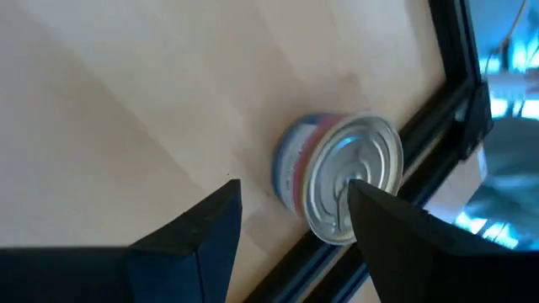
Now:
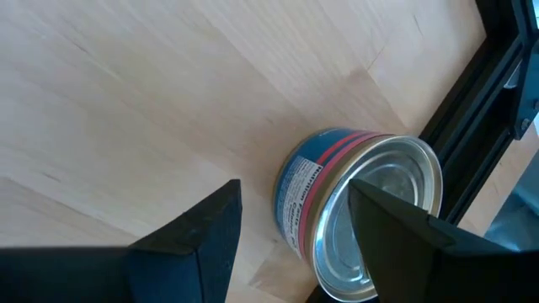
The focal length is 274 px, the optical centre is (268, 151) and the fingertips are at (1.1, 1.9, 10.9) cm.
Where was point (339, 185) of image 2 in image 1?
[323, 152]
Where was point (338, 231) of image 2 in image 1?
[323, 181]
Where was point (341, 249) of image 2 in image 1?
[324, 196]
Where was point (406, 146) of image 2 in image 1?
[377, 123]
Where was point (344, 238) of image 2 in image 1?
[327, 188]
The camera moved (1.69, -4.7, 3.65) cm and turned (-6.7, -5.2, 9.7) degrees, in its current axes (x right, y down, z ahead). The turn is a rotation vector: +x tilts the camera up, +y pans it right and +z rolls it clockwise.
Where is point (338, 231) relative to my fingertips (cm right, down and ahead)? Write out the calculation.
Same point in image 1: (323, 181)
Lens distortion: small
With the camera's turn undone = (323, 181) rotated by (6.7, 5.2, -9.7) degrees = (351, 137)
Shift in y = 137 - 231 = -94 px
Pixels from centre = 137 - 151 = -14 px
Depth = (focal length * move down - pixels from centre * move ahead) / shift = (274 * (-4.7) - (-14) * 3.65) / (-94) = (-1287.8 - (-51.1)) / (-94) = -1236.7 / (-94) = 13.2 cm
Right of the camera = (x - centre x) * depth / focal length = (338 - 268) * 13.2 / 274 = 3.4 cm
Down from the camera = (y - centre y) * depth / focal length = (231 - 151) * 13.2 / 274 = 3.9 cm
From the fingertips = (right, down, depth) - fingertips = (3.4, 3.9, 13.2) - (1.1, 1.9, 10.9) = (2.3, 2.0, 2.3) cm
Would closing now pinch that exact spot? no
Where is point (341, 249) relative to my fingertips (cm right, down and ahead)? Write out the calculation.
Same point in image 1: (324, 196)
Lens distortion: small
With the camera's turn undone = (324, 196) rotated by (6.7, 5.2, -9.7) degrees = (354, 152)
Shift in y = 152 - 249 = -97 px
Pixels from centre = 152 - 151 = 1 px
Depth = (focal length * move down - pixels from centre * move ahead) / shift = (274 * (-4.7) - 1 * 3.65) / (-97) = (-1287.8 - 3.65) / (-97) = -1291.45 / (-97) = 13.3 cm
Right of the camera = (x - centre x) * depth / focal length = (341 - 268) * 13.3 / 274 = 3.5 cm
Down from the camera = (y - centre y) * depth / focal length = (249 - 151) * 13.3 / 274 = 4.8 cm
From the fingertips = (right, down, depth) - fingertips = (3.5, 4.8, 13.3) - (1.1, 1.9, 10.9) = (2.4, 2.9, 2.4) cm
Would closing now pinch that exact spot? no
